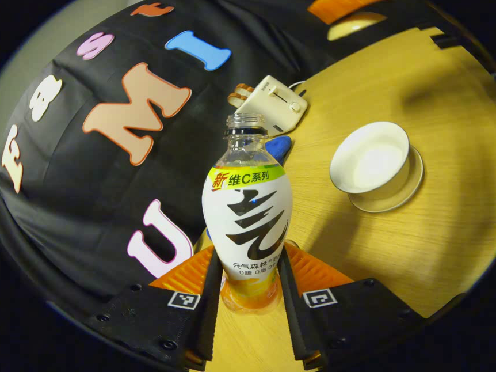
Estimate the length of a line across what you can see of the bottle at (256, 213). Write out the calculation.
Physical size ~ 5.1 cm
Endpoints: (203, 213), (290, 213)
Apparent size = 290 - 203 = 87 px
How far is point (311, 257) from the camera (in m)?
0.109
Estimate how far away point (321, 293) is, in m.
0.062
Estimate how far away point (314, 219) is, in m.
0.231
